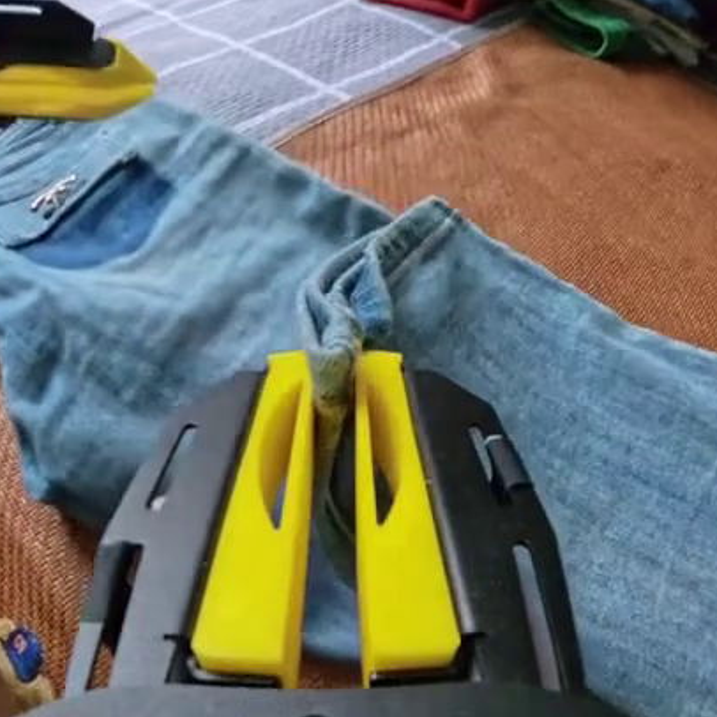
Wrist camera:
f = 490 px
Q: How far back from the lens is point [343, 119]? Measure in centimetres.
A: roughly 46.6 centimetres
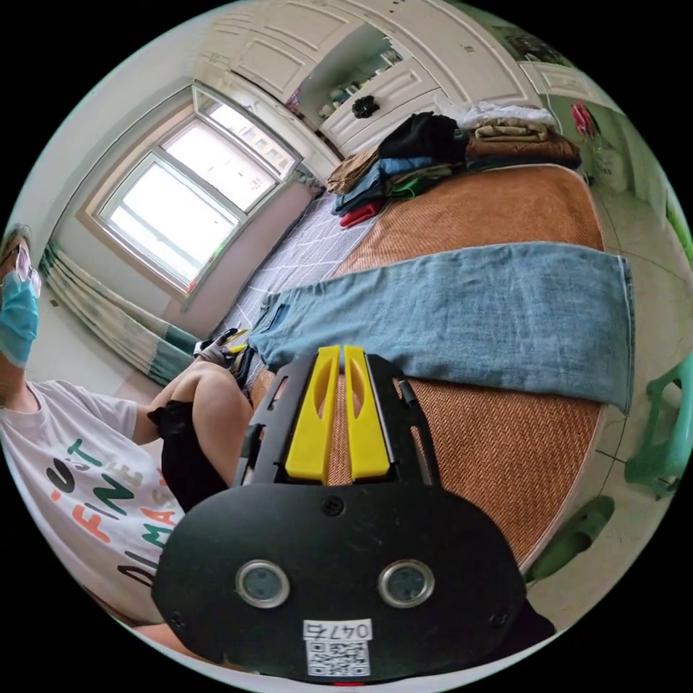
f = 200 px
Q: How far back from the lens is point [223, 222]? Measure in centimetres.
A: roughly 163.1 centimetres
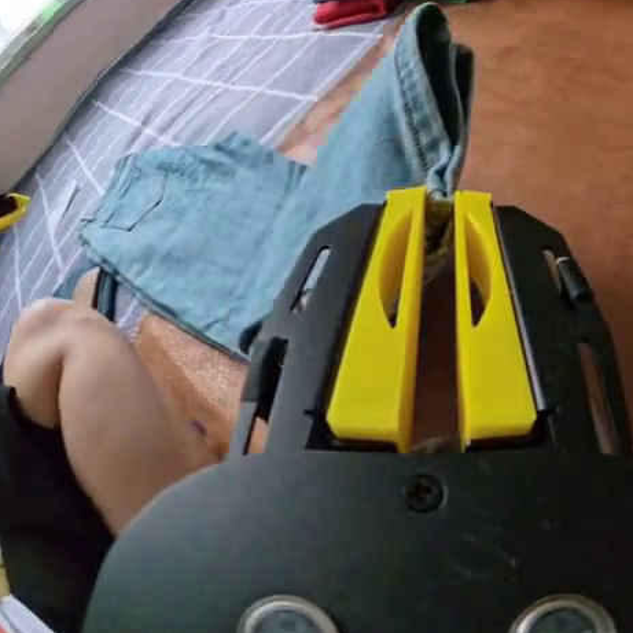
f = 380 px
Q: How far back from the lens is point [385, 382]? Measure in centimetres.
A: roughly 7.2 centimetres
